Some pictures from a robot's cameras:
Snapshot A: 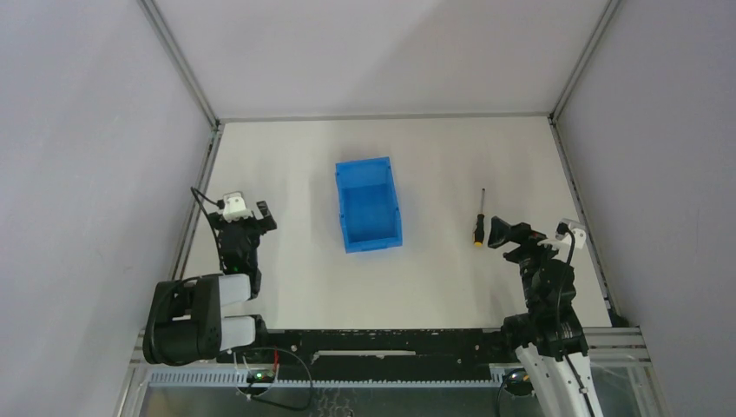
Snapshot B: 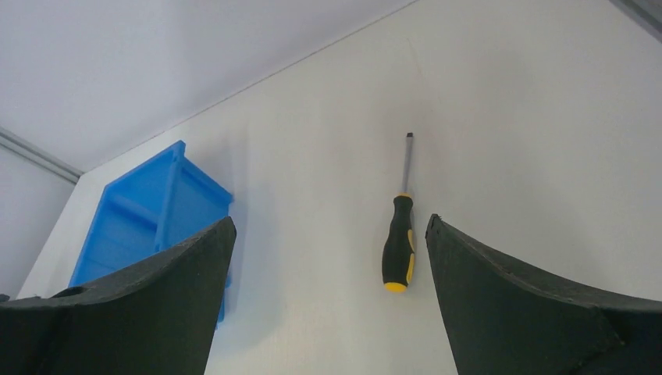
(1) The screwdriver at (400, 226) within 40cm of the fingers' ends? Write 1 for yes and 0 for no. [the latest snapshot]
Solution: 1
